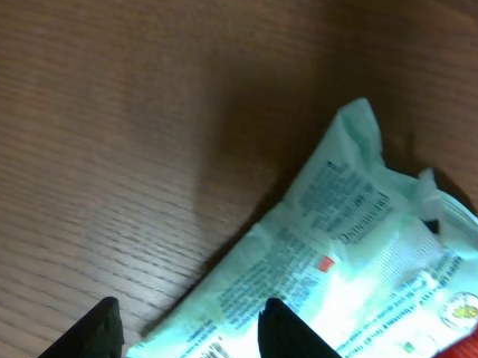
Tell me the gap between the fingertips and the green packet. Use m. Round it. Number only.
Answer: 0.07
